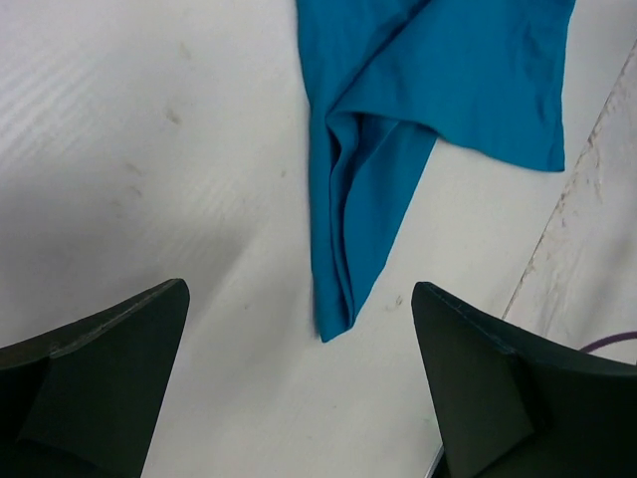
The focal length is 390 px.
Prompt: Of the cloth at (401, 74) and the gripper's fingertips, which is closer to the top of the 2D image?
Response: The cloth at (401, 74)

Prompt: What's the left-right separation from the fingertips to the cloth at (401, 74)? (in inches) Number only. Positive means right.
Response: 2

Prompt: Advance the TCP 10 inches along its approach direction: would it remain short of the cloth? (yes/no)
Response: No

